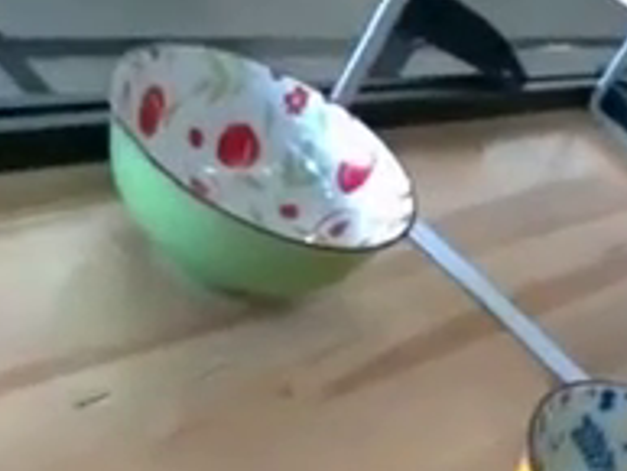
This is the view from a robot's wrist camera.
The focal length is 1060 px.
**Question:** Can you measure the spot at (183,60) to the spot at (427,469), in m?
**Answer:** Approximately 0.184 meters.

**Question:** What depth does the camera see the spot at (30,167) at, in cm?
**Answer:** Approximately 40.8 centimeters.

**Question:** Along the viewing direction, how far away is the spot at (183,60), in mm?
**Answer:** Maybe 424 millimeters.

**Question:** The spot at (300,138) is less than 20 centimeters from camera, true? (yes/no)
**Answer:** no

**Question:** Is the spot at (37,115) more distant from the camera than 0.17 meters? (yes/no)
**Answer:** yes

